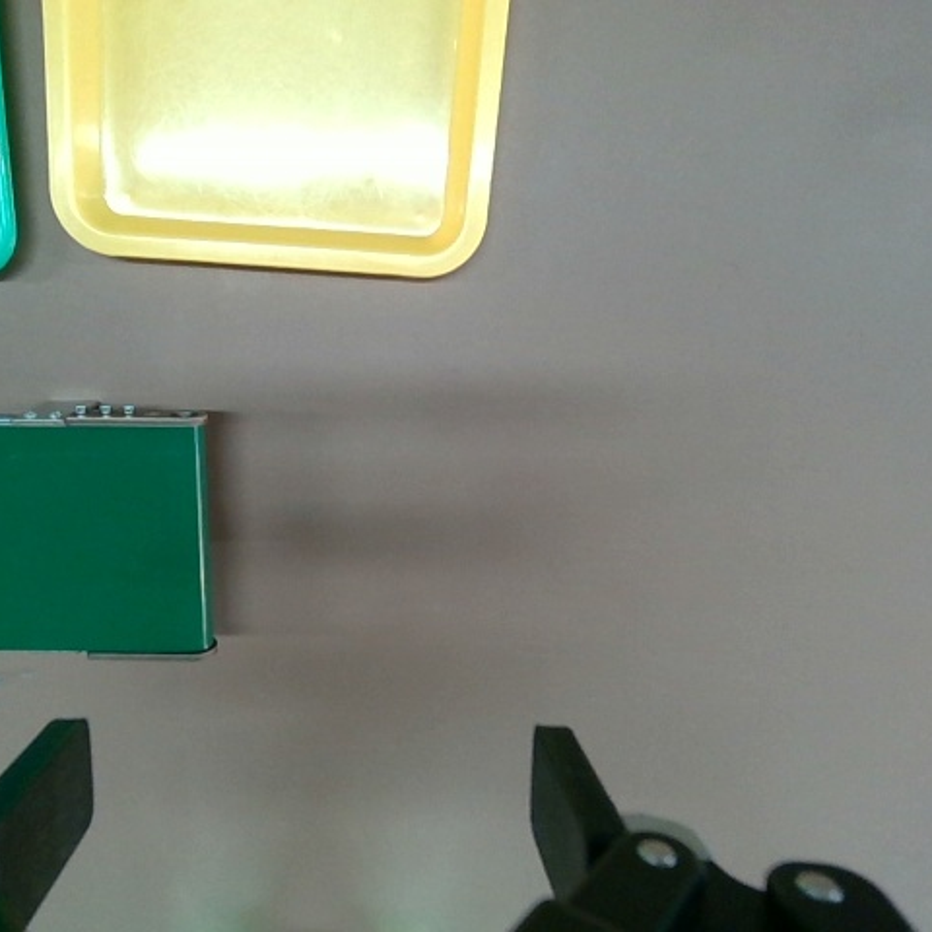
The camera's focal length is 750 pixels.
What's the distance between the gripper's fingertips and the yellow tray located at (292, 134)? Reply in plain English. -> It measures 41 cm.
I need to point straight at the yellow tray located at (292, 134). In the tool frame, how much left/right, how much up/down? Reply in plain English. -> You'd move 3 cm left and 23 cm up.
